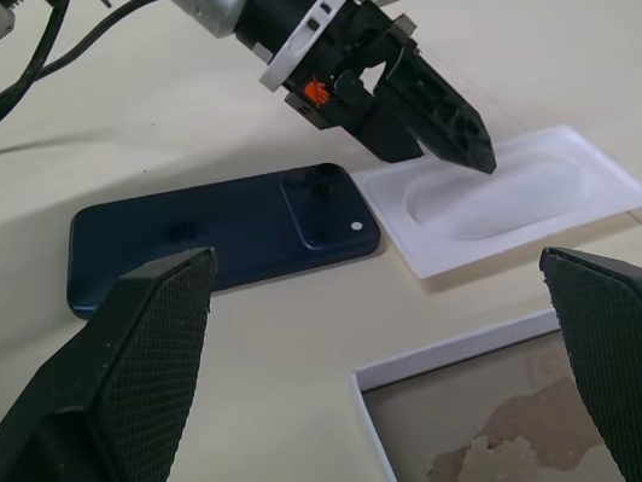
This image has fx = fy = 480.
Input: Checking: how far is the surface at (637, 284) from the surface at (292, 185), in cm? Leave out the unit.
Output: 21.8
Input: Roughly how much farther back than the surface at (581, 244) is the surface at (17, 147), in cm? Leave out the unit.
Output: 7.0
Input: Report the depth difference of the surface at (325, 313) with respect to the surface at (508, 394). (in cm) Leave out the unit.
Output: 3.5
Input: What is the depth value of the surface at (292, 185), in cm? Leave out the unit.
Output: 27.7
Input: Between the surface at (581, 244) and the surface at (508, 394), what's the distance, in cm? Leave out the unit.
Output: 10.7
Input: What's nearer the camera in this picture, the surface at (637, 284) or the surface at (65, 236)?
Output: surface at (637, 284)
